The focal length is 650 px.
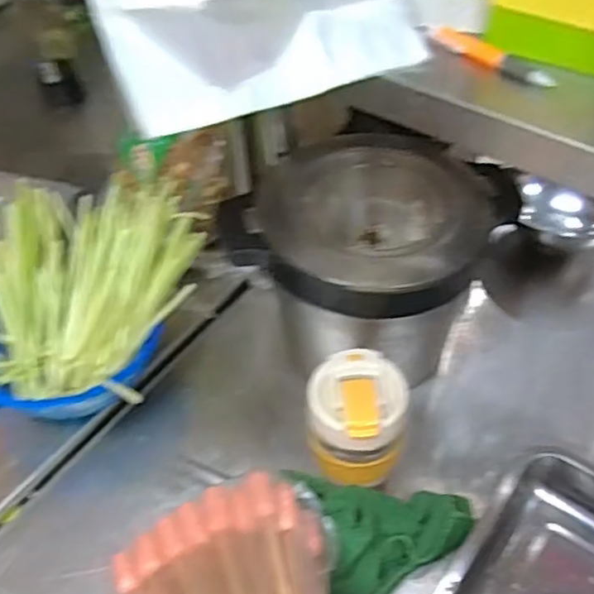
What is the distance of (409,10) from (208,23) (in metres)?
0.178

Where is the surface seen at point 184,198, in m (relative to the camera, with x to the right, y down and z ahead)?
(-0.119, -0.105, 0.749)

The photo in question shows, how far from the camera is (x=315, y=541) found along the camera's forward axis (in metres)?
0.478

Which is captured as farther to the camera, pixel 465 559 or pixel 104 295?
pixel 104 295

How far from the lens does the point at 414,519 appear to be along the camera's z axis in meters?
0.552

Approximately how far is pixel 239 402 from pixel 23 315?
0.226 metres

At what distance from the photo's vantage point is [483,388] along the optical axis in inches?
25.78

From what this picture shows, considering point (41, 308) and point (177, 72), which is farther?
point (41, 308)

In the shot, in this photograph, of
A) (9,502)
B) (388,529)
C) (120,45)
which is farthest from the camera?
(9,502)

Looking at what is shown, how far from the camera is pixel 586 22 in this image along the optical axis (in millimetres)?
509

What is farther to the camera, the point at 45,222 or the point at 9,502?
the point at 45,222

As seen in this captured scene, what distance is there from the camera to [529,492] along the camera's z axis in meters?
0.574

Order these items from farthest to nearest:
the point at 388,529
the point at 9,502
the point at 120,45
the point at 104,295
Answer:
the point at 104,295
the point at 9,502
the point at 388,529
the point at 120,45

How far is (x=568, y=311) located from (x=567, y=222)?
110 mm

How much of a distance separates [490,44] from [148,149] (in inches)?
14.51

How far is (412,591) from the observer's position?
20.49 inches

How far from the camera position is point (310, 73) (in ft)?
1.754

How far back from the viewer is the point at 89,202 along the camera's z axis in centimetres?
69.9

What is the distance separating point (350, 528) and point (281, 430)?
0.529 feet

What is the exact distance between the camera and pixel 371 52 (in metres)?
0.546

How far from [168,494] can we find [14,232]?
0.304 metres

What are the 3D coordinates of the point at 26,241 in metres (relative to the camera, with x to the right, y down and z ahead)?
(-0.263, -0.052, 0.691)

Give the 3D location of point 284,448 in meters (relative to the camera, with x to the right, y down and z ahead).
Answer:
(-0.012, 0.150, 0.636)
